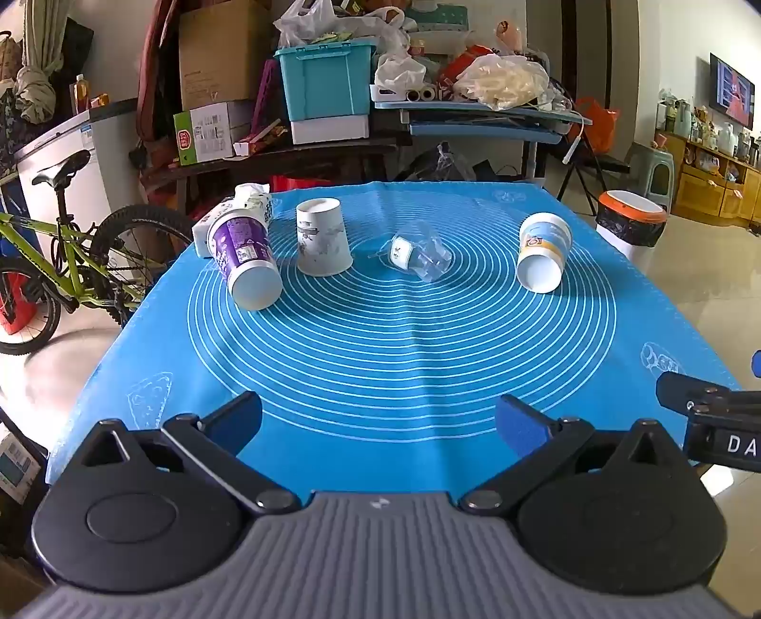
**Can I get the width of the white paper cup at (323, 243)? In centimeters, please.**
Somewhere near 5.6cm.

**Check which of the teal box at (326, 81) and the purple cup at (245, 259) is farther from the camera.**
Looks like the teal box.

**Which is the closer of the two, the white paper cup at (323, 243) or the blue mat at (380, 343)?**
The blue mat, it seems.

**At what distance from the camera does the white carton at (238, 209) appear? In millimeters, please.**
388mm from the camera.

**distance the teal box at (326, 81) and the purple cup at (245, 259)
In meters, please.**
Roughly 0.917m in a straight line.

